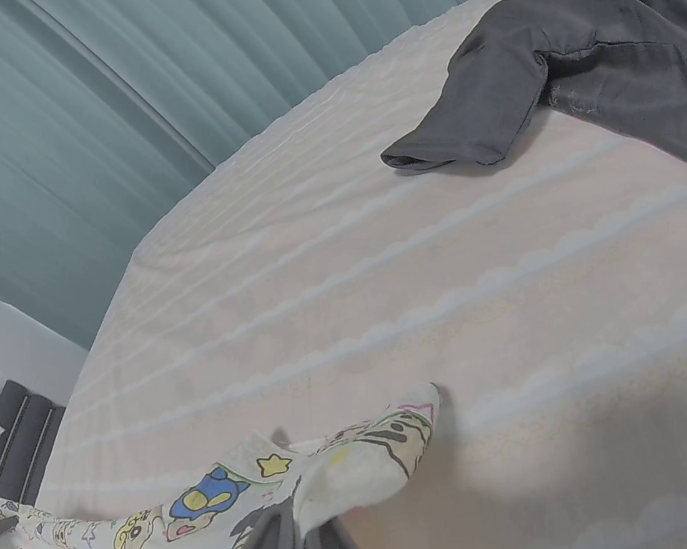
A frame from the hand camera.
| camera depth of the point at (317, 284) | 31 centimetres. |
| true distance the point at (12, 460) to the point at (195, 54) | 222 centimetres. |
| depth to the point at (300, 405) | 22 centimetres. |
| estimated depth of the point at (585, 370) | 14 centimetres. |
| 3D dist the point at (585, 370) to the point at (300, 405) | 18 centimetres. |
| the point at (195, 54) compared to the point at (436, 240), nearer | The point at (436, 240). |
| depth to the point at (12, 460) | 100 centimetres. |
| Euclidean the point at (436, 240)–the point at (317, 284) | 11 centimetres. |
